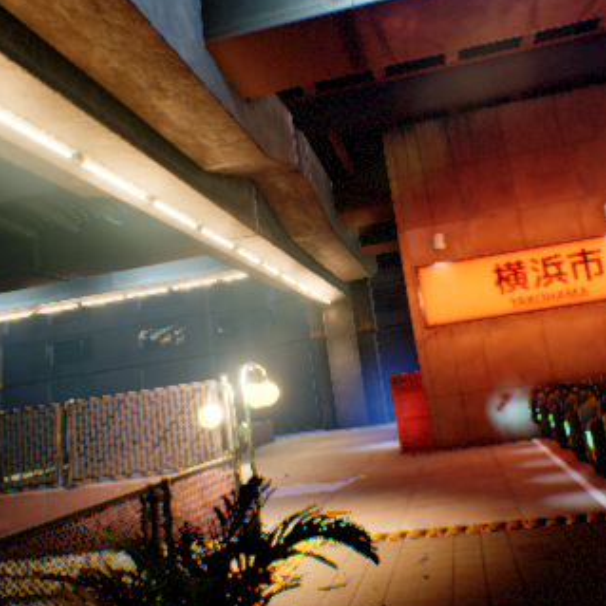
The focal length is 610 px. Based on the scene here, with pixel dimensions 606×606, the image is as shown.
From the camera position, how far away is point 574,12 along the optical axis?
33.2 ft

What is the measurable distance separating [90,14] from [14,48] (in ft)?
3.31

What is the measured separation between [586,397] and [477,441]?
624cm

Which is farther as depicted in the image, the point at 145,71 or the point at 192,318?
the point at 192,318

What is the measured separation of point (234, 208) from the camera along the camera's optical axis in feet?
48.2

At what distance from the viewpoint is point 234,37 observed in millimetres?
9790

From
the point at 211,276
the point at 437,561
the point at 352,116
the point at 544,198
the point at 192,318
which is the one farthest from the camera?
the point at 192,318

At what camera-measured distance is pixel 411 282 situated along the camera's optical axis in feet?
53.3

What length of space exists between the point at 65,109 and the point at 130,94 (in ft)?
4.22

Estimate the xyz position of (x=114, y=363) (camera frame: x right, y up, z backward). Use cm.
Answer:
(-1365, -427, -4555)

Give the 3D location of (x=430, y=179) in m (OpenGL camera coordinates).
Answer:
(3.53, 3.45, -16.42)

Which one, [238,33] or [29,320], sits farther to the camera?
[29,320]

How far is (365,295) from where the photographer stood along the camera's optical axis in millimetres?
30420

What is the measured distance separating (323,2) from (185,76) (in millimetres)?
2530

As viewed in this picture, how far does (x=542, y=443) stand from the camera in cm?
1386

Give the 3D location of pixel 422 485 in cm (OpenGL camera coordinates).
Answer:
(211, -313, -1073)

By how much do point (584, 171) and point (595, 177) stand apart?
320 mm

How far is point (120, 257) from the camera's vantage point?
22662 mm

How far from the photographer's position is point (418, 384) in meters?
16.1

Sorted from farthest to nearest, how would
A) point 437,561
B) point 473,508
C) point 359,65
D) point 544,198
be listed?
1. point 544,198
2. point 359,65
3. point 473,508
4. point 437,561

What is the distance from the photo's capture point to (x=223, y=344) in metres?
44.3

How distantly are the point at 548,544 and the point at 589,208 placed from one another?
11.5 meters

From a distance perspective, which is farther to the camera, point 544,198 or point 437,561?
point 544,198
